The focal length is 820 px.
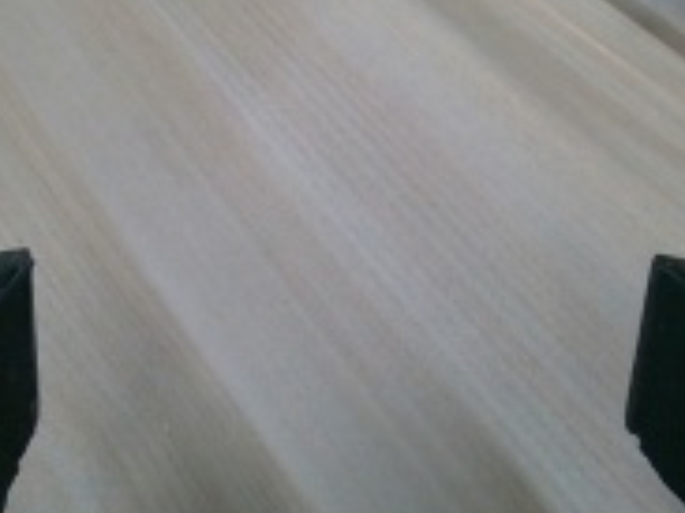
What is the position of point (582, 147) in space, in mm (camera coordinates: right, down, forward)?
(44, -20, 157)

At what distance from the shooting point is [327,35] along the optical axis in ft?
0.55

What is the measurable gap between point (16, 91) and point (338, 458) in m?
0.10

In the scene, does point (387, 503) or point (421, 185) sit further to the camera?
point (421, 185)

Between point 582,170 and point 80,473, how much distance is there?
0.10 metres

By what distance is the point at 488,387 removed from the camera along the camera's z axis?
0.438 feet

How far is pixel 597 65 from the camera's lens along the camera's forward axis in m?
0.17

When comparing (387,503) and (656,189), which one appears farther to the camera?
(656,189)

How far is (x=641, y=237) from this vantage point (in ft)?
0.49

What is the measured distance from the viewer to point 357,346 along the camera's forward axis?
0.14 metres

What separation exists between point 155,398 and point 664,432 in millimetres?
74

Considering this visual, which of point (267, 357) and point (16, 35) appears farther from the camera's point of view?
point (16, 35)

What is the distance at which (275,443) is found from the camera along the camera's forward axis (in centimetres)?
12.7

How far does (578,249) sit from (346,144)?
0.04 metres

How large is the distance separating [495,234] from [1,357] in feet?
0.30

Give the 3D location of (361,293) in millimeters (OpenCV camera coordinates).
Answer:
(3, 6, 140)

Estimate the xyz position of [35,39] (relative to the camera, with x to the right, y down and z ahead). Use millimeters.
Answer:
(-65, -46, 164)

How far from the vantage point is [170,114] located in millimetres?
157

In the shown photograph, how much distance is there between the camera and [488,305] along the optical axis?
0.14m

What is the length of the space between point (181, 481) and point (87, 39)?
9.4 centimetres

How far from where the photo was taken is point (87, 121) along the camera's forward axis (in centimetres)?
15.5
